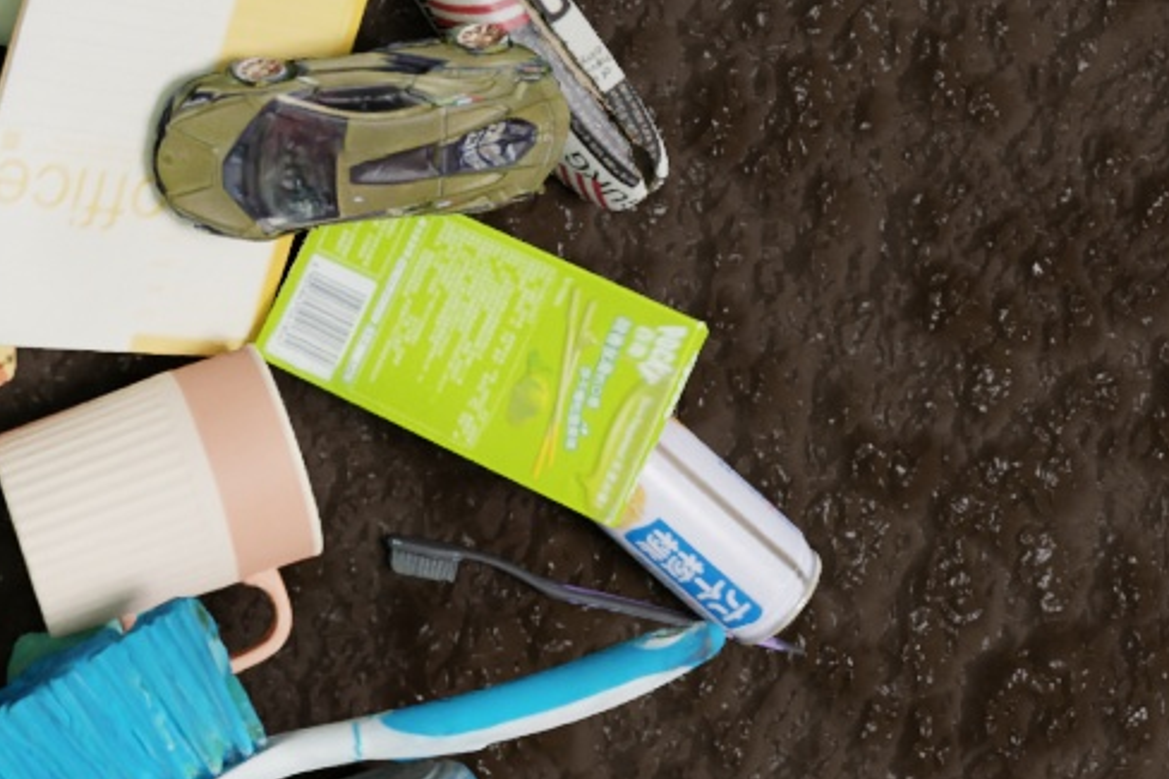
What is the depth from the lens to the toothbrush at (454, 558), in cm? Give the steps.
Edge pixels: (387, 561), (794, 645)
Physical span parallel to the image plane ≈ 17.0 cm
Span in the image = √((794 - 387)² + (645 - 561)²) = 416 px
Focal length ≈ 2200 px
Distance = focal length × physical span / span in the image = 2200 × 17.0 / 416 = 89.9 cm
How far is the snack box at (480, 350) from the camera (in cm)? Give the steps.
Edge pixels: (296, 253), (666, 428)
Physical span parallel to the image plane ≈ 15.8 cm
Span in the image = √((666 - 296)² + (428 - 253)²) = 409 px
Distance = focal length × physical span / span in the image = 2200 × 15.8 / 409 = 85.0 cm
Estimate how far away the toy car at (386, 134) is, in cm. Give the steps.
Edge pixels: (153, 165), (569, 110)
Physical span parallel to the image plane ≈ 15.6 cm
Span in the image = √((569 - 153)² + (165 - 110)²) = 420 px
Distance = focal length × physical span / span in the image = 2200 × 15.6 / 420 = 81.7 cm
